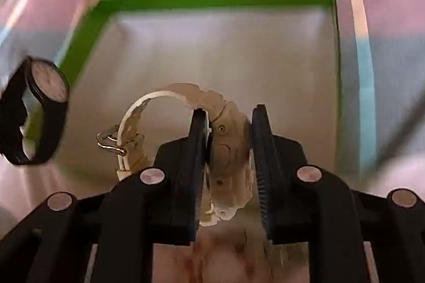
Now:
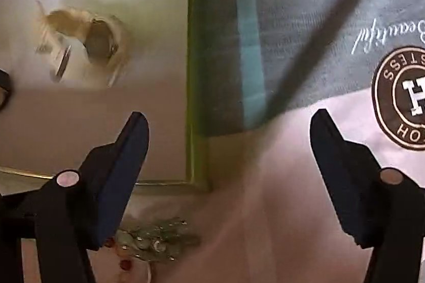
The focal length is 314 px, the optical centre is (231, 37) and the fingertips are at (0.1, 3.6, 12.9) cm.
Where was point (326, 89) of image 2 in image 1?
[418, 147]
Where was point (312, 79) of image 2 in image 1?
[410, 140]
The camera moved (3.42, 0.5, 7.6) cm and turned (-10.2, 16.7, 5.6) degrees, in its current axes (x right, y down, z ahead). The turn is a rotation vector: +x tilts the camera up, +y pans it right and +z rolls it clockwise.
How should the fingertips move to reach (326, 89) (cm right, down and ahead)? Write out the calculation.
Match in image 1: (418, 147)
Lens distortion: too large to triangulate
Depth by eye ≈ 20.0 cm
Right of the camera ≈ 6.3 cm
Down from the camera ≈ 3.4 cm
Offset = (right, down, depth) − fingertips = (6.3, 3.4, 20.0) − (0.1, 3.6, 12.9) = (6.2, -0.2, 7.1) cm
Between the fingers? no
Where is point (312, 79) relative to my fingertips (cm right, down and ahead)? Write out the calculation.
Match in image 1: (410, 140)
Lens distortion: too large to triangulate
Depth by eye ≈ 19.5 cm
Right of the camera ≈ 5.2 cm
Down from the camera ≈ 2.7 cm
Offset = (right, down, depth) − fingertips = (5.2, 2.7, 19.5) − (0.1, 3.6, 12.9) = (5.1, -0.9, 6.6) cm
Between the fingers? no
